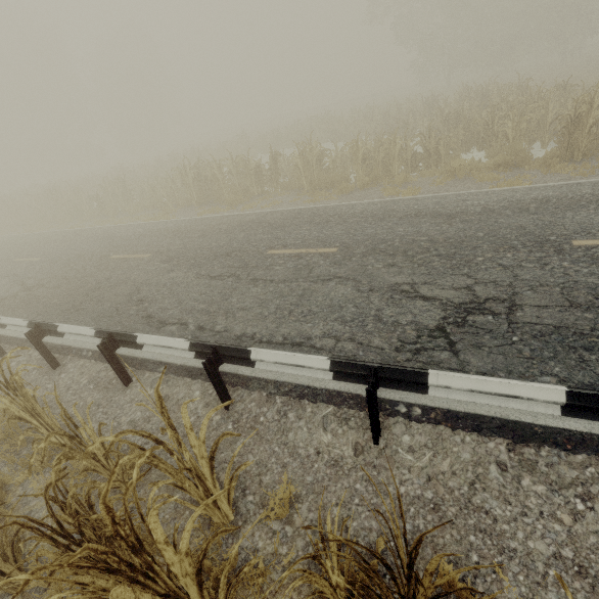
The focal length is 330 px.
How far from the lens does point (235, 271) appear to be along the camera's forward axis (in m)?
7.47

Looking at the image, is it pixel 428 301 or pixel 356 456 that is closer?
pixel 356 456

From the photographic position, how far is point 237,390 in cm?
460

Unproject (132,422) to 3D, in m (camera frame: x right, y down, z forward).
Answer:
(-2.37, 1.74, 4.57)

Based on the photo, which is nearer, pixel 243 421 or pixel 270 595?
pixel 270 595

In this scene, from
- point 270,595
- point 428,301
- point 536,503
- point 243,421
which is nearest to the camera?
point 270,595

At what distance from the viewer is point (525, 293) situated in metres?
4.75

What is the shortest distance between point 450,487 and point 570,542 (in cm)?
87

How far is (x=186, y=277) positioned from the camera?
7.78m

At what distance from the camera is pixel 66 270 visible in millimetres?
10254

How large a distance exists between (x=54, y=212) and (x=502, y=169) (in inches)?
990

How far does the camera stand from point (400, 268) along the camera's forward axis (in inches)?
238

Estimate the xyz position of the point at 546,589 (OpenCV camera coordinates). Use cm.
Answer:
(178, 209, 239)

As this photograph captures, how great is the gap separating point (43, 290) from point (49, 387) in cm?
496

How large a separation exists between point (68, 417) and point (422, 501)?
3.39m

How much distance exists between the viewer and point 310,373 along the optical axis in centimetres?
374

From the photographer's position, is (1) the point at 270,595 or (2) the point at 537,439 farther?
(2) the point at 537,439

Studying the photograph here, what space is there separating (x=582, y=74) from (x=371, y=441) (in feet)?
100

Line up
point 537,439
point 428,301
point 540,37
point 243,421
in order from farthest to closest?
1. point 540,37
2. point 428,301
3. point 243,421
4. point 537,439

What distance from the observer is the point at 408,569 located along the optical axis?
163 cm
